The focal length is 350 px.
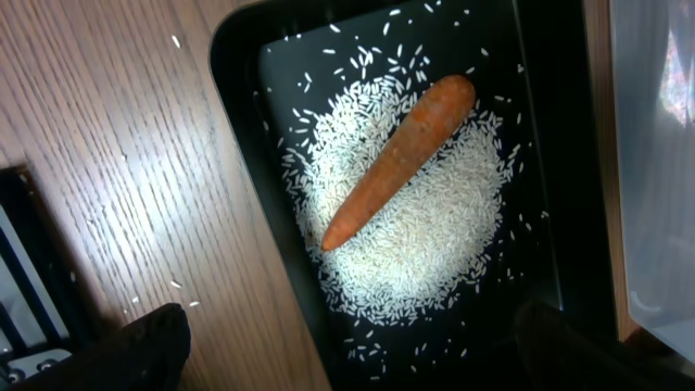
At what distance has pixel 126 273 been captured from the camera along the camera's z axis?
22.7cm

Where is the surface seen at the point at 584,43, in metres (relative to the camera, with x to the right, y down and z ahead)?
(0.124, -0.080, 0.184)

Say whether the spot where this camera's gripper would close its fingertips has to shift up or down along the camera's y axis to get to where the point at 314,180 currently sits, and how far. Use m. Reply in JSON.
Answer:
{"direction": "up", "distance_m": 0.043}

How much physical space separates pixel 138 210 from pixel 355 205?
0.443ft

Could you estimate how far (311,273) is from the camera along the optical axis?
23.6cm

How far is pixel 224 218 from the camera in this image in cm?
22.5

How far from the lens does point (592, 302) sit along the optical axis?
239 mm

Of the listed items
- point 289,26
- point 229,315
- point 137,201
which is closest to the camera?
point 289,26

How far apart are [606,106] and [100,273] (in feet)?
1.144

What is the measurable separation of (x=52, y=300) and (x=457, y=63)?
0.923 feet

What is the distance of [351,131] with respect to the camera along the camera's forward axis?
0.216 metres

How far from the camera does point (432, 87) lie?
7.86 inches

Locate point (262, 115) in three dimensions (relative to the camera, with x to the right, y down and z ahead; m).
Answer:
(-0.052, -0.048, 0.209)

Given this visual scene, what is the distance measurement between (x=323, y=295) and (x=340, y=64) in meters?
0.150

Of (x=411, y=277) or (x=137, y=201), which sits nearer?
(x=137, y=201)

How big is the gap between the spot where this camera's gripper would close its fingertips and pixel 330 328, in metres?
0.165

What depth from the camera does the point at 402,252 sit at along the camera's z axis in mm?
239

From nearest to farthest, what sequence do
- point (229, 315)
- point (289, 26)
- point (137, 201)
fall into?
point (289, 26) → point (137, 201) → point (229, 315)

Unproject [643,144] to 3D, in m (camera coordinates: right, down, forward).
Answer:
(0.198, -0.035, 0.236)

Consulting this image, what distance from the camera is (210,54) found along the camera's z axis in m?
0.162

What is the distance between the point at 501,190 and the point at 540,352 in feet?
0.548

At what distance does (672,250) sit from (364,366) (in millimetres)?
244

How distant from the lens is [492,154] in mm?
230

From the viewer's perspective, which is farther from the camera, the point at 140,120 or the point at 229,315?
the point at 229,315

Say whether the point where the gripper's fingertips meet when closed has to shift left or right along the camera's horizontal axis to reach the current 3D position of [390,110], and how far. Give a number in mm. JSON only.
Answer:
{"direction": "right", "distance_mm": 26}

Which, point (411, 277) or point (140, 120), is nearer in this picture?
point (140, 120)

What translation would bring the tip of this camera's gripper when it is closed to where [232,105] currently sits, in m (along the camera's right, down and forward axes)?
(-0.059, -0.080, 0.085)
